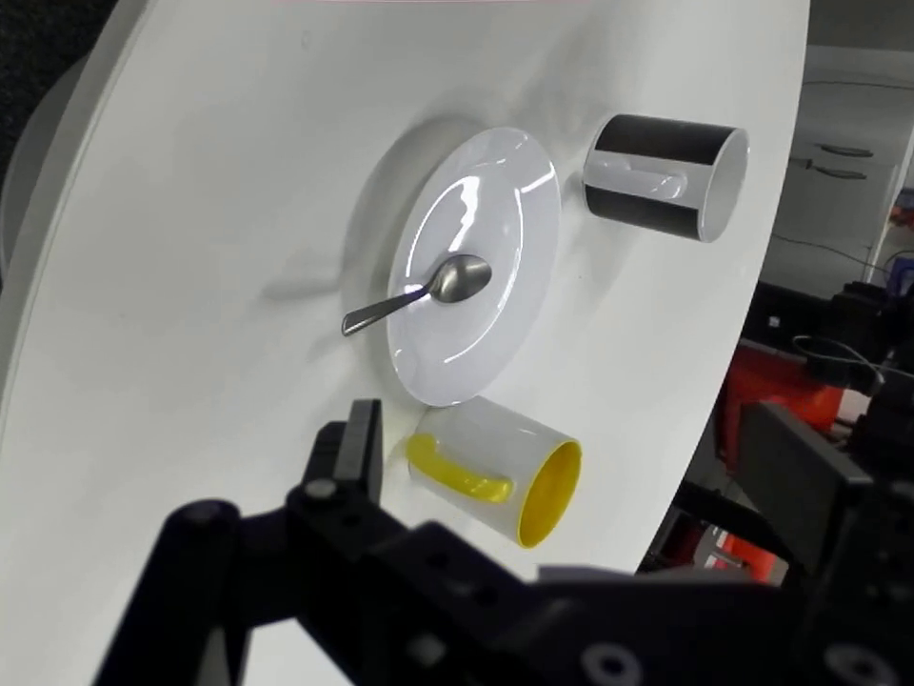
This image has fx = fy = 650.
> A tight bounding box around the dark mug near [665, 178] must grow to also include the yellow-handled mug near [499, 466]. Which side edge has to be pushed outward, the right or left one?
Left.
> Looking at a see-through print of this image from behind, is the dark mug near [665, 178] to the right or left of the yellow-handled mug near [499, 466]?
Left.
